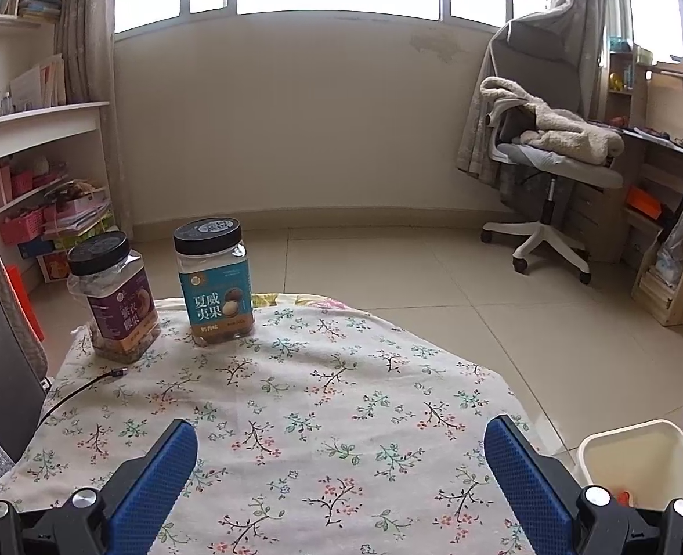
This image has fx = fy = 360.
The picture puts the purple-labelled jar at (116, 299) at a depth of 0.39 metres.
Seen from the camera, the floral tablecloth at (291, 450) lies at a depth of 0.33 metres.
Between the point at (444, 188) and the purple-labelled jar at (116, 299), the distance is 1.60 metres.
The distance from the camera to the teal-labelled jar at (215, 288) is 0.44 metres.
